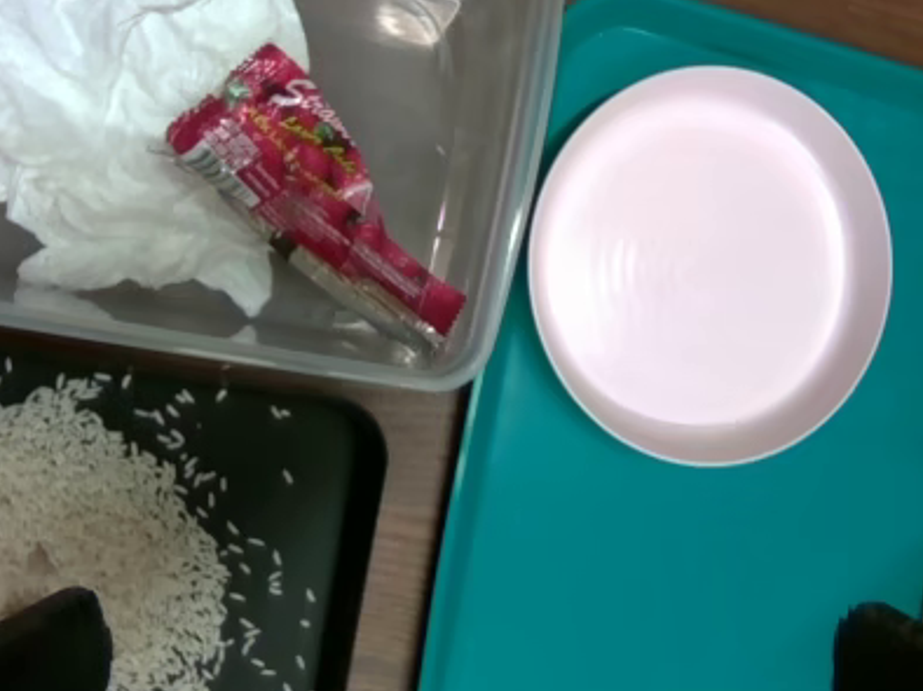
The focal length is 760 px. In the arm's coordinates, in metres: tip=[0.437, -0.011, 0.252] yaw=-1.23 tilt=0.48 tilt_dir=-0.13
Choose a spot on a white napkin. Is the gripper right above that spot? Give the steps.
White napkin: pixel (80, 33)
Where the gripper would land: (343, 418)
Error right in the picture ~ -0.101 m
Error up in the picture ~ 0.152 m
Picture right, in the arm's axes = (cos(yaw), sin(yaw)) = (cos(-1.23), sin(-1.23)) = (0.334, -0.942)
Picture up, in the arm's axes = (-sin(yaw), cos(yaw)) = (0.942, 0.334)
Move = error right * picture right + error up * picture up = -0.101 * (0.334, -0.942) + 0.152 * (0.942, 0.334) = (0.109, 0.146) m
Target = tip + move = (0.437, -0.011) + (0.109, 0.146) = (0.546, 0.135) m
Distance to move = sqrt(0.109**2 + 0.146**2) = 0.182 m
Lined up (within 0.02 m)? 0.182 >= 0.02, so no
